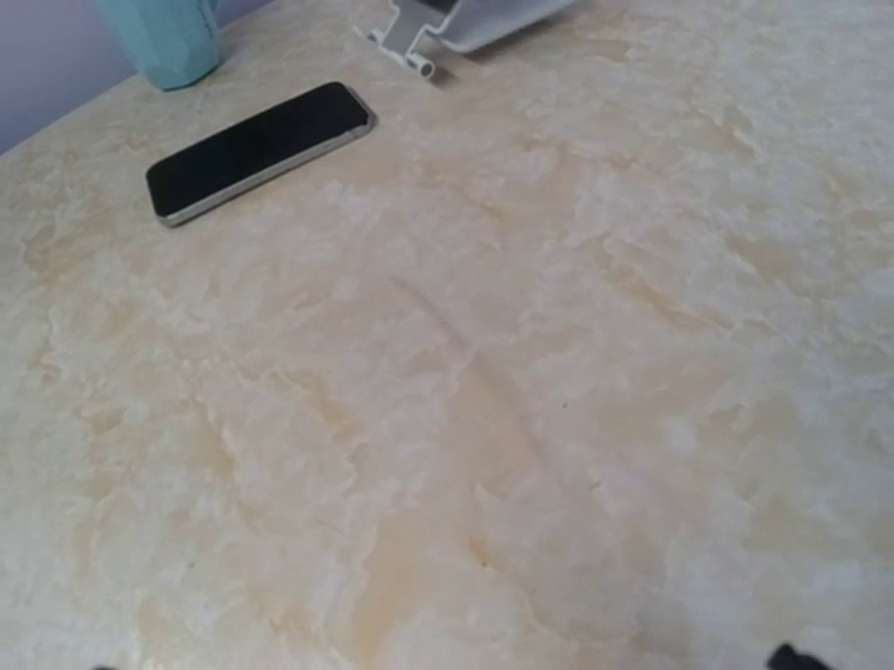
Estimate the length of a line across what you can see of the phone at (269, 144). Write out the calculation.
Real size ≈ 14.7 cm
Edge pixels: (152, 201), (361, 100)
Size in pixels = sqrt((361 - 152)^2 + (201 - 100)^2) = 232 px
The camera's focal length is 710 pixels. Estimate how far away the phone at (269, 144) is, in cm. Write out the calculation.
Distance = focal length * real size / size in pixels = 710 * 14.7 / 232 = 45.0 cm
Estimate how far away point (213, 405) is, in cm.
31.8
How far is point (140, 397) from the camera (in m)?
0.33
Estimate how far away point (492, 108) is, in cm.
42.0
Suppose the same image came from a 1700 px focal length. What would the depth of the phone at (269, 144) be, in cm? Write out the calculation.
Distance = focal length * real size / size in pixels = 1700 * 14.7 / 232 = 107.7 cm
